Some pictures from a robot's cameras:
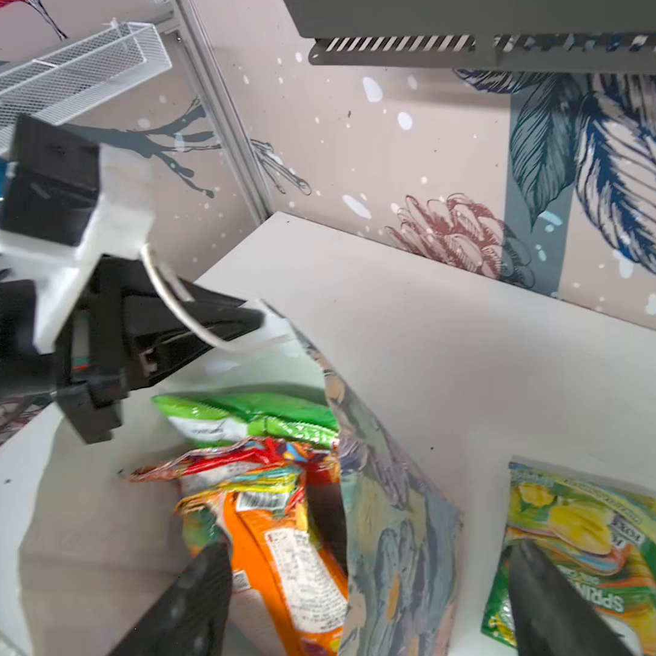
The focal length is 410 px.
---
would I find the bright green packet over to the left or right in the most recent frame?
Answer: left
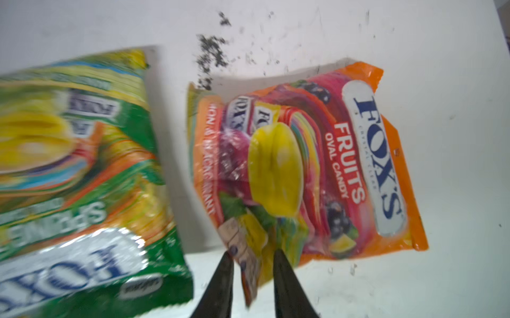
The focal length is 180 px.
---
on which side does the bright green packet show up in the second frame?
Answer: left
